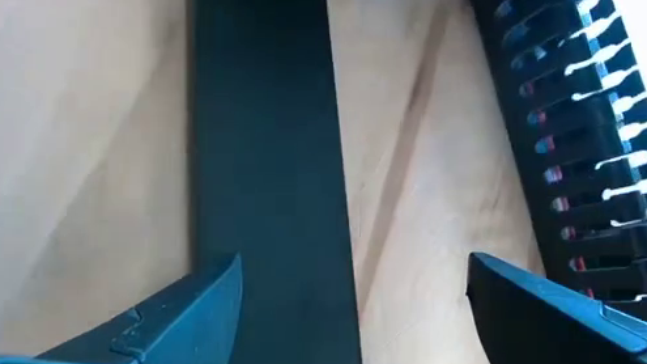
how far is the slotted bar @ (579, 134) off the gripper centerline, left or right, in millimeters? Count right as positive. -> 108
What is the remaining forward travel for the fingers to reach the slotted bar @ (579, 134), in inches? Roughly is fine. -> 4
